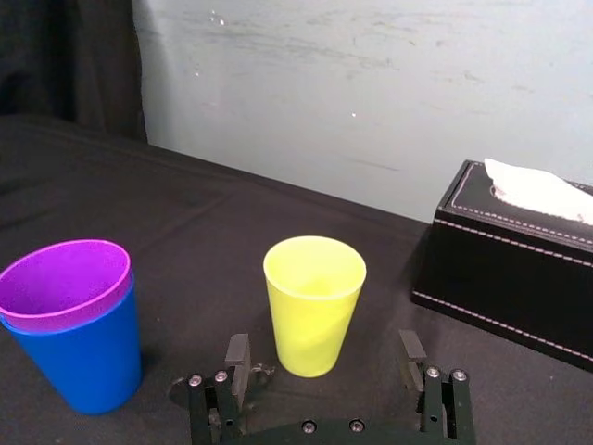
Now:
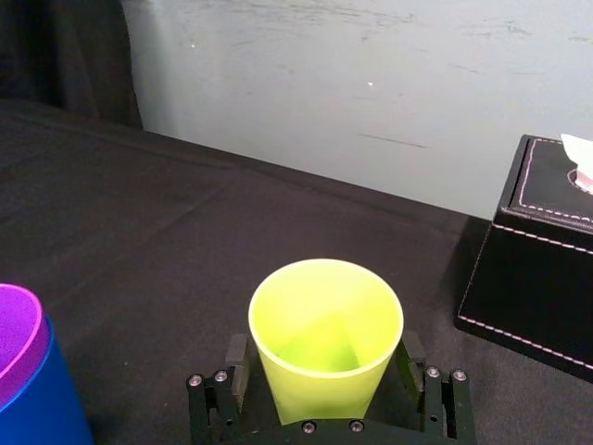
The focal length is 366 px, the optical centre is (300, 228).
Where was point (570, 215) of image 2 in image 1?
[483, 212]
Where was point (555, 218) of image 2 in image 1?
[474, 214]
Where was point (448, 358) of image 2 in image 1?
[404, 322]
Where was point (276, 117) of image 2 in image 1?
[270, 139]
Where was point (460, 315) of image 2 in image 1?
[414, 291]
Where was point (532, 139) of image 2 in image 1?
[471, 163]
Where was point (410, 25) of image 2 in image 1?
[387, 68]
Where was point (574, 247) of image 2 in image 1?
[486, 234]
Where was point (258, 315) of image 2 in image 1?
[268, 269]
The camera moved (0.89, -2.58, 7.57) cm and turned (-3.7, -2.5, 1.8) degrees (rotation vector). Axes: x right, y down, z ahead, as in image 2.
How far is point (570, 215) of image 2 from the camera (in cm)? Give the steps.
Same point in image 1: (483, 212)
Lens distortion: small
Corrected for the turn = (483, 212) rotated by (3.7, 2.5, -1.8) degrees = (504, 181)
Shift in x = 504 - 570 = -66 px
Pixels from centre = 504 - 300 = 204 px
Depth = (focal length × move right - pixels from centre × move ahead) / shift = (366 × 0.89 - 204 × 7.57) / (-66) = (325.74 - 1544.28) / (-66) = -1218.54 / (-66) = 18.5 cm
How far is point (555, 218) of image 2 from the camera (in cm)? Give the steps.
Same point in image 1: (474, 214)
Lens distortion: small
Corrected for the turn = (474, 214) rotated by (3.7, 2.5, -1.8) degrees = (494, 184)
Shift in x = 494 - 555 = -61 px
Pixels from centre = 494 - 300 = 194 px
Depth = (focal length × move right - pixels from centre × move ahead) / shift = (366 × 0.89 - 194 × 7.57) / (-61) = (325.74 - 1468.58) / (-61) = -1142.84 / (-61) = 18.7 cm
